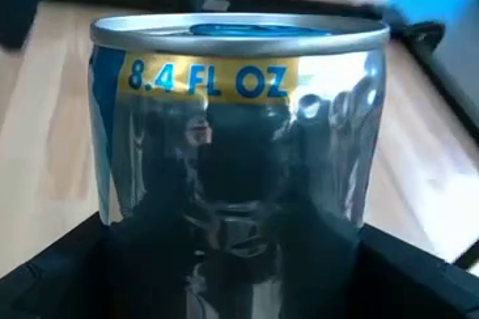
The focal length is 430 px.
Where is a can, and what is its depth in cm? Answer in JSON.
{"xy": [236, 100], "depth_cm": 6.3}
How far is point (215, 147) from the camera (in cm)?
6.5
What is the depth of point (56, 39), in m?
0.526
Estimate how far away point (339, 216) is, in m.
0.074
